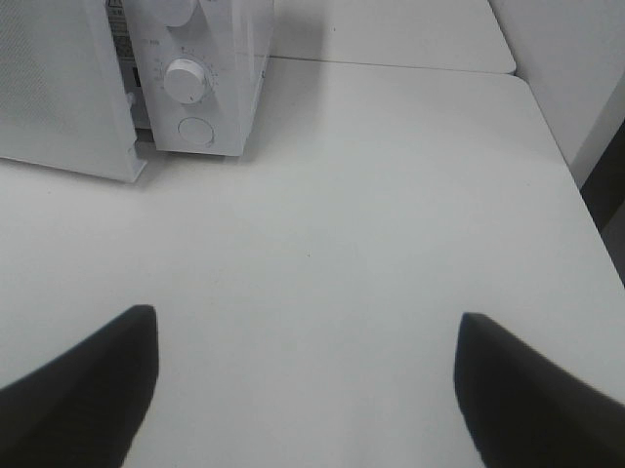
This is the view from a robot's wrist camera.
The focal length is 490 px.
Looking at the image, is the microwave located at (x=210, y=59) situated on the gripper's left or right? left
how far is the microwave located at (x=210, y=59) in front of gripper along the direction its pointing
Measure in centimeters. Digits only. 36.1
